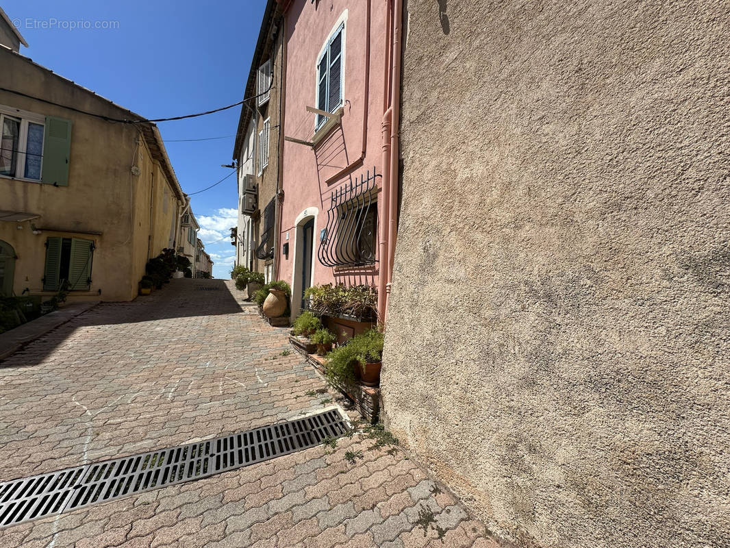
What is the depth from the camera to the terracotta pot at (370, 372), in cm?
310.2
